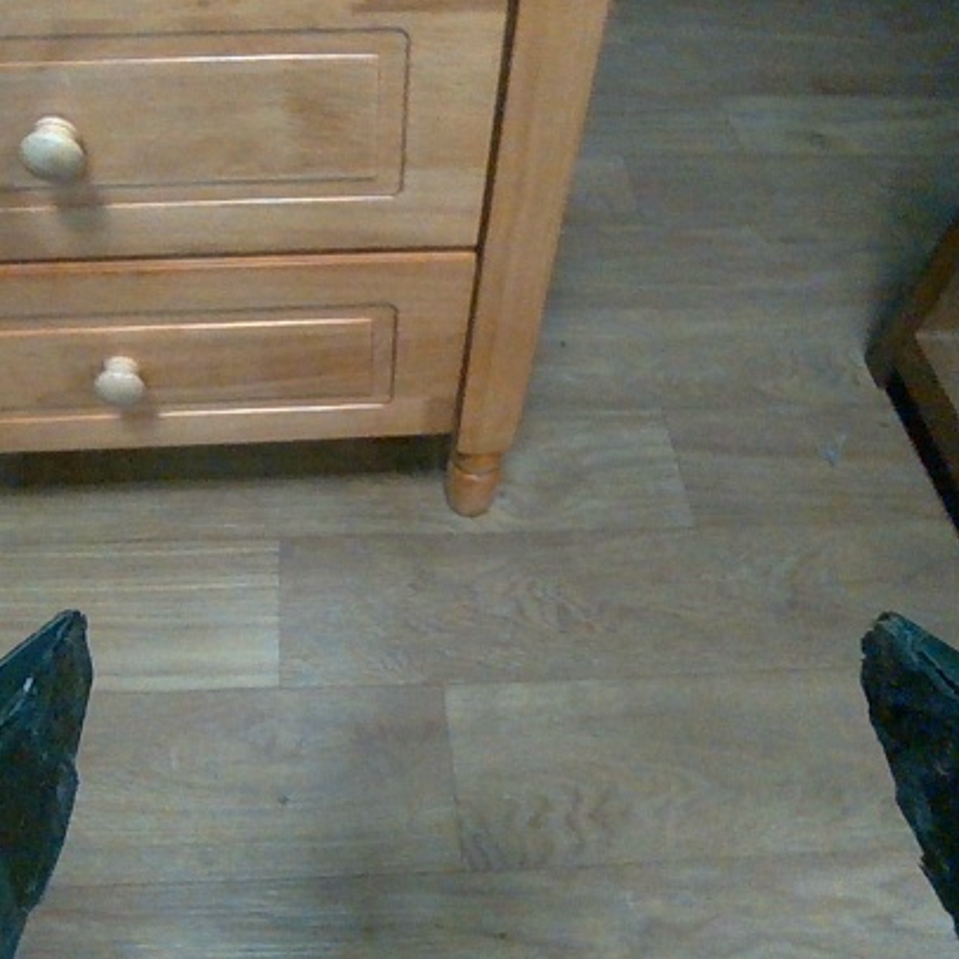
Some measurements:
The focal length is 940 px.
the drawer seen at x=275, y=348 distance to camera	51 centimeters.
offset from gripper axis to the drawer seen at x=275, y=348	Left: 7 centimeters, then down: 15 centimeters.
